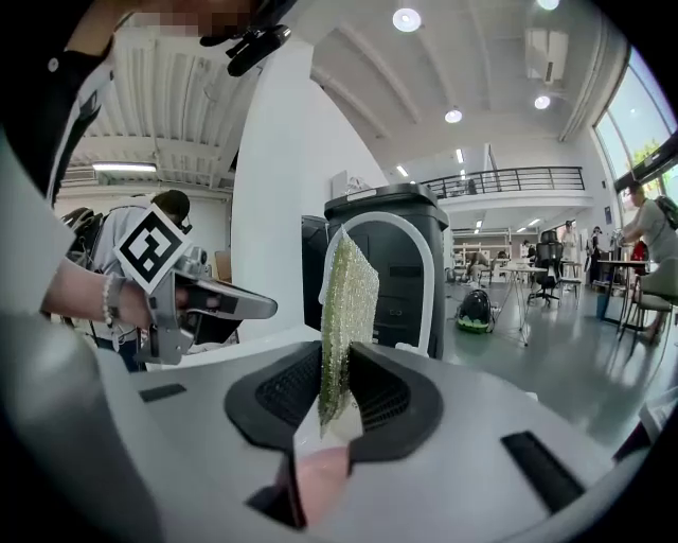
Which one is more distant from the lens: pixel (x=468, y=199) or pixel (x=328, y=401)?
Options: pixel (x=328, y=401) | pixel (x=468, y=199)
pixel (x=468, y=199)
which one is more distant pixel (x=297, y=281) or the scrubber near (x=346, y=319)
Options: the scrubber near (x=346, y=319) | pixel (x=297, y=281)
pixel (x=297, y=281)
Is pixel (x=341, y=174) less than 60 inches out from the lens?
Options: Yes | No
No
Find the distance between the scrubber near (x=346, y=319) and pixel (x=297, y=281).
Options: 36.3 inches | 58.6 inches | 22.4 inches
22.4 inches
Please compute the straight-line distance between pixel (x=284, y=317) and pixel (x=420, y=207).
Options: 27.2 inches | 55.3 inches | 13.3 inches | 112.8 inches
27.2 inches
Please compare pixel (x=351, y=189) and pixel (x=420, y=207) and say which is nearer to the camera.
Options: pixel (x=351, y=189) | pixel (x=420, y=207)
pixel (x=420, y=207)
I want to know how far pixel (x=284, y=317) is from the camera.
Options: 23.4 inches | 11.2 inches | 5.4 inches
23.4 inches
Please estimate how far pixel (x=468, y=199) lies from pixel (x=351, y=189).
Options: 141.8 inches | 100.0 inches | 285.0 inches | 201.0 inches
201.0 inches
